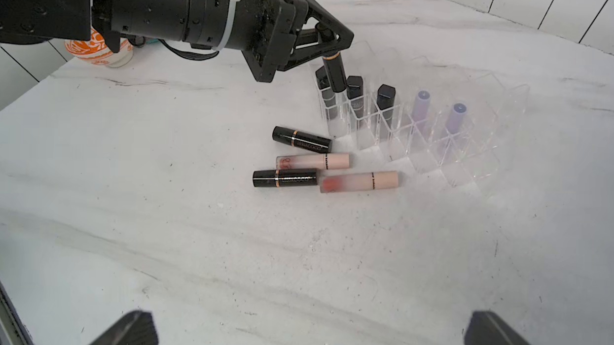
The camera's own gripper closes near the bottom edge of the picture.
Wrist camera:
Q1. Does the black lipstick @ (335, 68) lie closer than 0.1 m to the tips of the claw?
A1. No.

